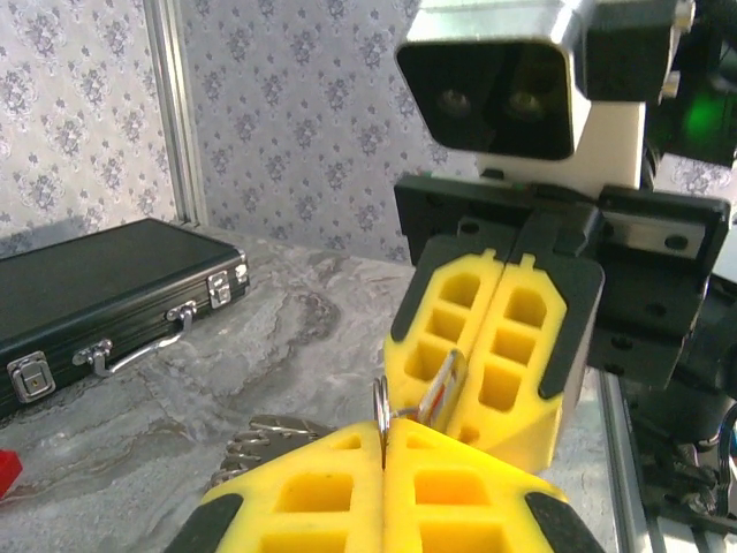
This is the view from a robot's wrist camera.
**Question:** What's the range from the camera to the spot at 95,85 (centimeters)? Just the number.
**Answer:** 66.5

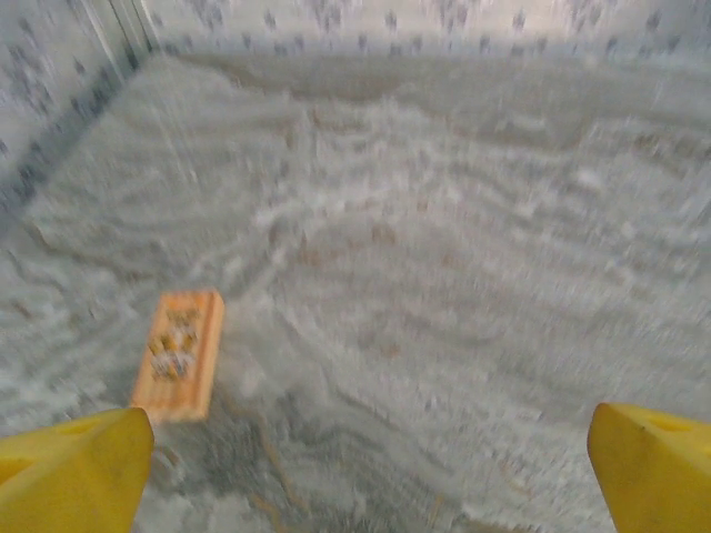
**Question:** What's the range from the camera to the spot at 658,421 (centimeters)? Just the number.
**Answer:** 8.0

